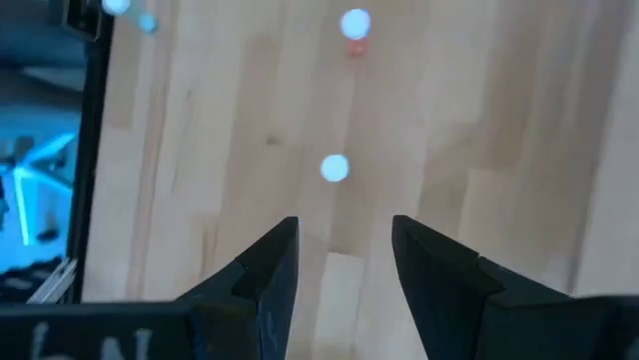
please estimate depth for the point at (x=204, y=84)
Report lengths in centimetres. Depth: 40.4 centimetres.
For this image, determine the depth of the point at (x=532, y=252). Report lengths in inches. 13.5 inches.
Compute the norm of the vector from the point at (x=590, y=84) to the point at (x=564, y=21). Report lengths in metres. Close to 0.072 metres.
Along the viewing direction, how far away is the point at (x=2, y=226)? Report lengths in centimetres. It's 124.5 centimetres away.
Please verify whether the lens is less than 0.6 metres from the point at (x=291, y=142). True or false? true
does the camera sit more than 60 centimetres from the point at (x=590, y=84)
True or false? false
